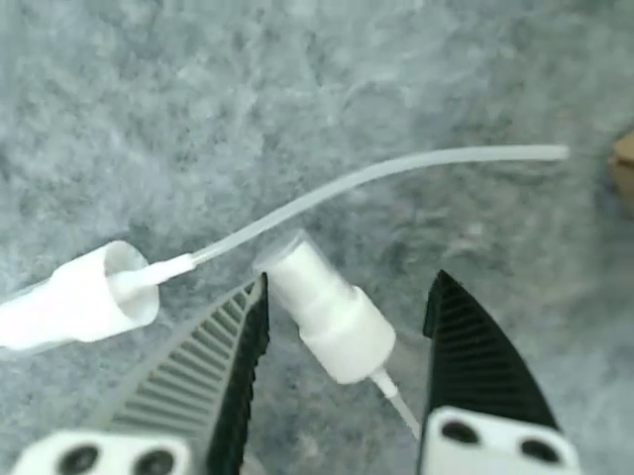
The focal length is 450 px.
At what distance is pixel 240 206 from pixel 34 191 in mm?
57

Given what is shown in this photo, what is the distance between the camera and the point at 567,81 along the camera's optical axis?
11.1 cm

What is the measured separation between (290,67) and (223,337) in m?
0.068

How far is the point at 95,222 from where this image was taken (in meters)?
0.128

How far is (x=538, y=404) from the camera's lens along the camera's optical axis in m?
0.083

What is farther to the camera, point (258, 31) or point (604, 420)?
point (604, 420)

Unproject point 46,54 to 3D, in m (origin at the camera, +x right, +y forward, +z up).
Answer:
(-0.067, 0.111, 0.046)

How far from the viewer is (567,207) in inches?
4.92

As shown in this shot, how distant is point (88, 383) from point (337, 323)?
93 mm

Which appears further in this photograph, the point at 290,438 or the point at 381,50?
the point at 290,438

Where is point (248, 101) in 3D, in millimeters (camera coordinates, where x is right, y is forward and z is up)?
(-17, 115, 36)

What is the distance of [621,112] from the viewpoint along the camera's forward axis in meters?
0.114

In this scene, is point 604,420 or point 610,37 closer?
point 610,37

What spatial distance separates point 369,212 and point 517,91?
0.048m

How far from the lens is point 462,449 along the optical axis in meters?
0.071

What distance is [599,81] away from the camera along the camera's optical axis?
11.1 cm

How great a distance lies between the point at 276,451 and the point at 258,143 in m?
0.114

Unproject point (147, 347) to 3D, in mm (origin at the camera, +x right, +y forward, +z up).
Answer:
(-54, 145, -34)

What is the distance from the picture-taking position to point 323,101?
0.376 feet

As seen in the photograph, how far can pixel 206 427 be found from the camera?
8.0 cm

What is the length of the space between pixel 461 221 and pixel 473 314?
2.9 cm
